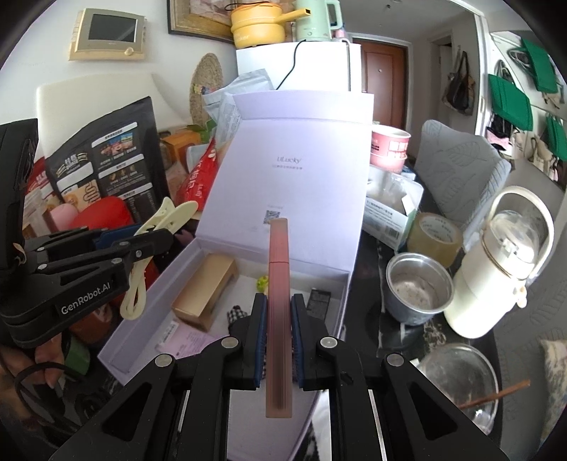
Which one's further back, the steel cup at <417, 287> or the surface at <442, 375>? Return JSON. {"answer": "steel cup at <417, 287>"}
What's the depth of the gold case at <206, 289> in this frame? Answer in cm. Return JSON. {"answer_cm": 25.2}
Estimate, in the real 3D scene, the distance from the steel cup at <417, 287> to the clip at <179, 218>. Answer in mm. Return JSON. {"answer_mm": 313}
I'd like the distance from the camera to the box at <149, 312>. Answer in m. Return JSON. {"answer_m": 0.233}
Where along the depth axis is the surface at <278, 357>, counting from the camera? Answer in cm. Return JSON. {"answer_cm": 9.8}
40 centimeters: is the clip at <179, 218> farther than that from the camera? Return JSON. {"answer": false}
